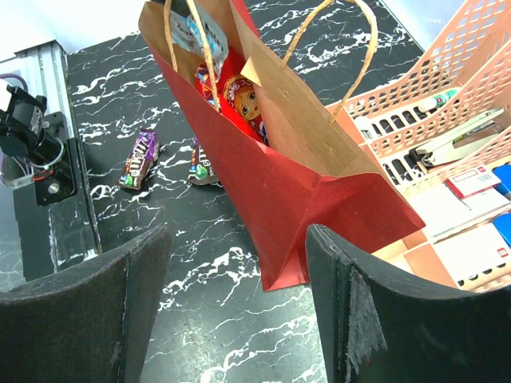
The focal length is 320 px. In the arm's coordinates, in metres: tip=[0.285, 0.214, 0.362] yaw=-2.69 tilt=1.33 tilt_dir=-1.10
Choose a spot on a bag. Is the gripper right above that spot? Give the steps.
Bag: pixel (323, 179)
Where the gripper would land: (264, 308)
Offset right in the picture ≈ 0.060 m
Offset up in the picture ≈ 0.072 m
Picture right, in the arm's axes = (cos(yaw), sin(yaw)) = (cos(-2.69), sin(-2.69)) = (-0.900, -0.436)
Picture up, in the arm's axes = (-sin(yaw), cos(yaw)) = (0.436, -0.900)
Move = offset right × picture right + offset up × picture up = 0.060 × (-0.900, -0.436) + 0.072 × (0.436, -0.900) = (-0.023, -0.091) m
Target = tip + move = (0.285, 0.214) + (-0.023, -0.091) = (0.262, 0.123) m
Length of the move = √((-0.023)² + (-0.091)²) = 0.094 m
Lined up (within 0.02 m)? 0.094 ≥ 0.02, so no
